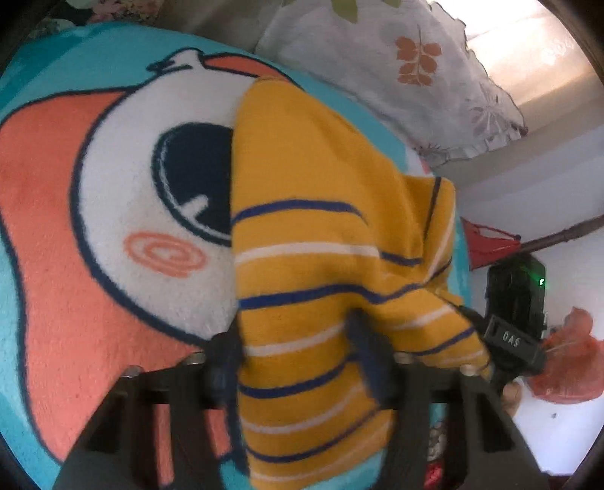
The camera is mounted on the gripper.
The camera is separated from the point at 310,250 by 4.2 in.
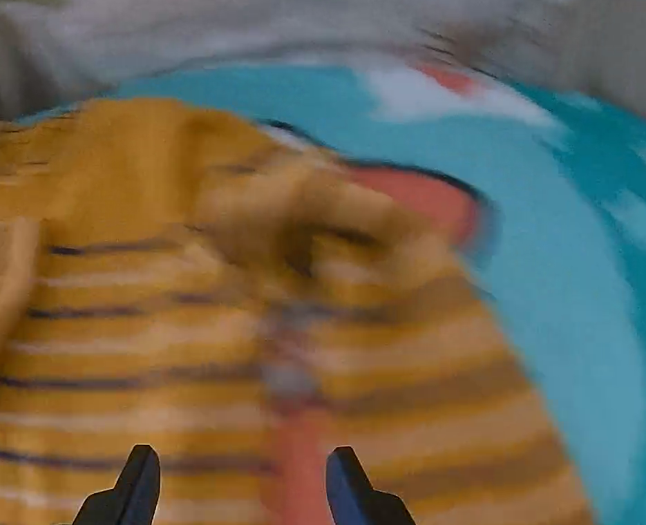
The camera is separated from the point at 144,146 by 10.4 in.
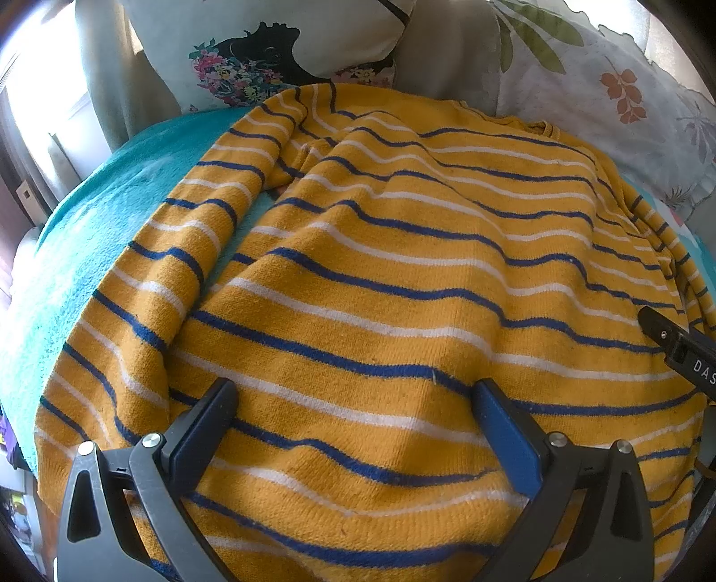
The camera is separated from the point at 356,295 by 5.2 in.
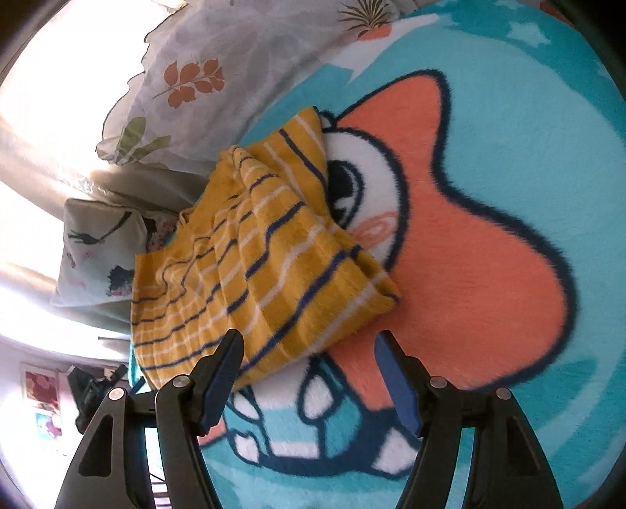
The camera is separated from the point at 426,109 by 5.6 in.
